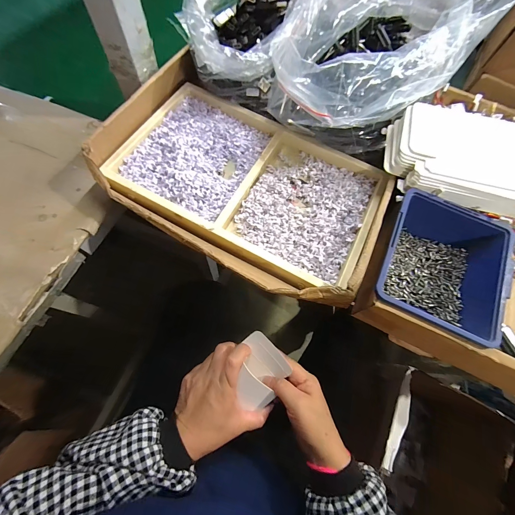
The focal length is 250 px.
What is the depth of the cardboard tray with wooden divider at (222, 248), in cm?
31.9
